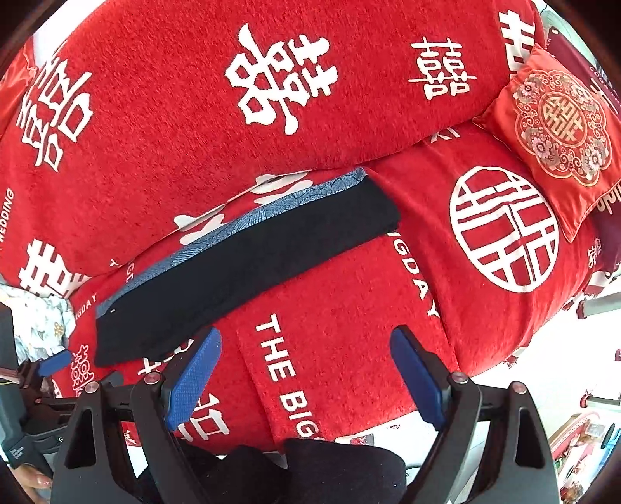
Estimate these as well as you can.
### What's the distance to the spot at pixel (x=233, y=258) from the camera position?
Maybe 43.2 centimeters.

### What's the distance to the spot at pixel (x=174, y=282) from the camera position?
Maybe 44.3 centimeters.

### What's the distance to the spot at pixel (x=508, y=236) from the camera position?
Maybe 33.4 centimeters.

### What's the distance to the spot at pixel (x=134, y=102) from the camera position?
Maybe 25.2 centimeters.

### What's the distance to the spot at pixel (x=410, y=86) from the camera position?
Maybe 34.6 centimeters.

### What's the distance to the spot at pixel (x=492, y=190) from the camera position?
Maybe 37.3 centimeters.

